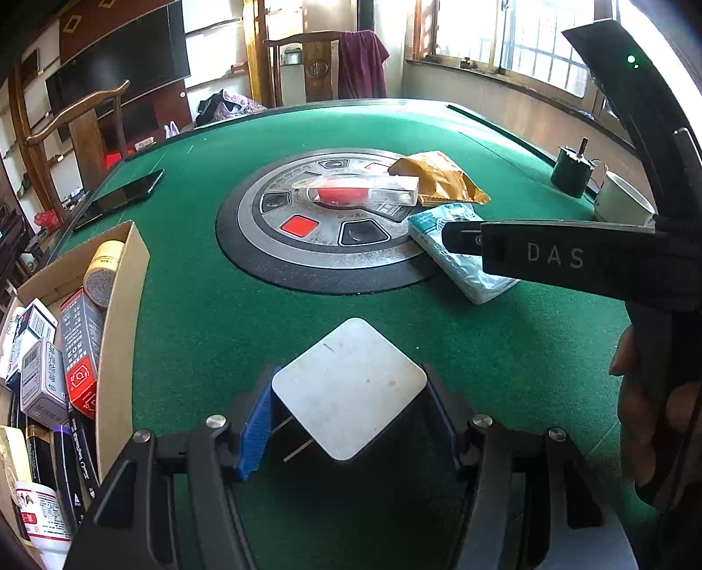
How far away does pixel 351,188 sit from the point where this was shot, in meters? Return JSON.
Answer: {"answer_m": 0.200}
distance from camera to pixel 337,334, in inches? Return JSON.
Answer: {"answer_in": 4.3}
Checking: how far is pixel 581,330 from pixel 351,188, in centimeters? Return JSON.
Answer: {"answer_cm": 20.0}
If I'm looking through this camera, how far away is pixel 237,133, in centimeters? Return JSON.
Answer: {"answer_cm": 39.0}
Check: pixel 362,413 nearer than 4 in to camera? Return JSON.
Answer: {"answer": true}
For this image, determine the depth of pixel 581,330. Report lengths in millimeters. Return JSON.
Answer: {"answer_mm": 134}
